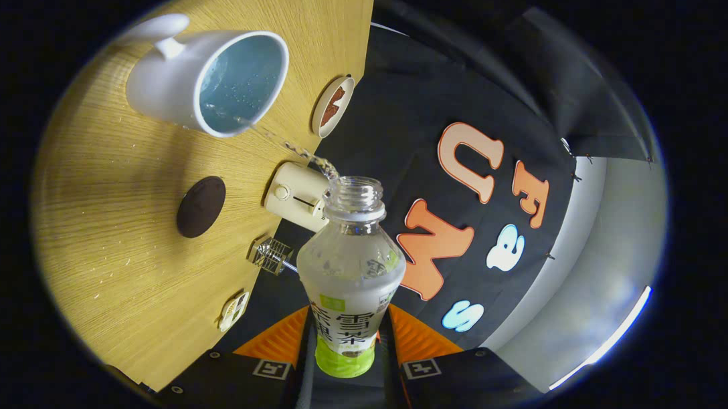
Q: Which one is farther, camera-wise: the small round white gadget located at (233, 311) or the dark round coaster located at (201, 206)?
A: The small round white gadget is further away.
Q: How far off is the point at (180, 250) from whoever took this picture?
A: It's about 0.220 meters away.
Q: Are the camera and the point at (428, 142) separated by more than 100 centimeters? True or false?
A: False
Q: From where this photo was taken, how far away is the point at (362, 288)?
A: Approximately 0.087 meters.
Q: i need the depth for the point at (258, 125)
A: 0.302 meters from the camera.
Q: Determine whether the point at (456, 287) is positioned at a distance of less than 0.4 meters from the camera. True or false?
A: False
